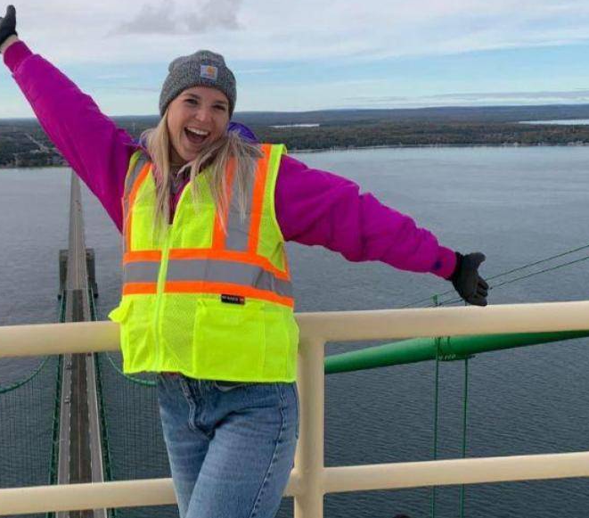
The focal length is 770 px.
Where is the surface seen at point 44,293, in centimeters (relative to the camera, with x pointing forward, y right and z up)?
(2624, -861, -119)

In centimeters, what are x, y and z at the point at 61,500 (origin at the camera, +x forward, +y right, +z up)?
(124, -38, -39)

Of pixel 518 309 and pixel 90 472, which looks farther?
pixel 90 472

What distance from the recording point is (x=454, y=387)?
18963 millimetres

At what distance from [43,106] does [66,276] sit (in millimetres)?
25157

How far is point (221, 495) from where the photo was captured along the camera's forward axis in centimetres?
108

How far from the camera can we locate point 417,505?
654 inches

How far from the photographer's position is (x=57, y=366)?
100 feet

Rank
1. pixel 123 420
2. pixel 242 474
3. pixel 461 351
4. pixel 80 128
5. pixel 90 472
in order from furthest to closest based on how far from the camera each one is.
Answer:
1. pixel 123 420
2. pixel 90 472
3. pixel 461 351
4. pixel 80 128
5. pixel 242 474

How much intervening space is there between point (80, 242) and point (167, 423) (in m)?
22.1

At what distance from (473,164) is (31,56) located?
59771mm

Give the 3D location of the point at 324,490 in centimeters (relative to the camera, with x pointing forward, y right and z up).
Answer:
(135, 5, -41)

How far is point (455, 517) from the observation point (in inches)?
673

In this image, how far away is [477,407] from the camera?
18709 mm

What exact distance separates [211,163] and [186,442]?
434 mm

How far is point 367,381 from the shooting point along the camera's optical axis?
68.5 ft

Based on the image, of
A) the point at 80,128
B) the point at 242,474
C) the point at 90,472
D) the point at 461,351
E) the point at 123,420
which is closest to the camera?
the point at 242,474

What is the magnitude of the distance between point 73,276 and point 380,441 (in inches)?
435

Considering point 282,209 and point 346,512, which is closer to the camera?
point 282,209

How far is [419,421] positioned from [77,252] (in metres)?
11.1

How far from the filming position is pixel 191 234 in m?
1.14

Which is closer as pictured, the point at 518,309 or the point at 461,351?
the point at 518,309

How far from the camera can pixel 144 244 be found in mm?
1168
